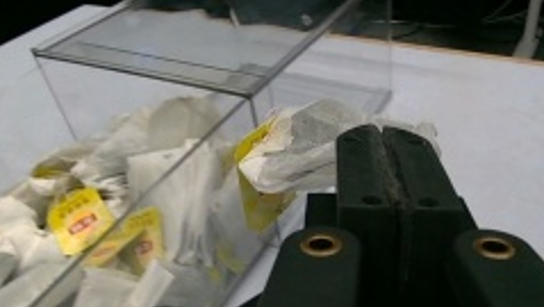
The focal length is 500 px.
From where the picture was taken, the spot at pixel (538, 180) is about 0.31 m away.
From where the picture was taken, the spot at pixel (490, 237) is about 0.07 m away.
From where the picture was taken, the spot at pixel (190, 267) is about 0.25 m away.
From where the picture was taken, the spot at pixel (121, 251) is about 0.22 m away.
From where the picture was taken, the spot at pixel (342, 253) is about 0.07 m away.
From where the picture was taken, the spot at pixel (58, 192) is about 0.29 m away.
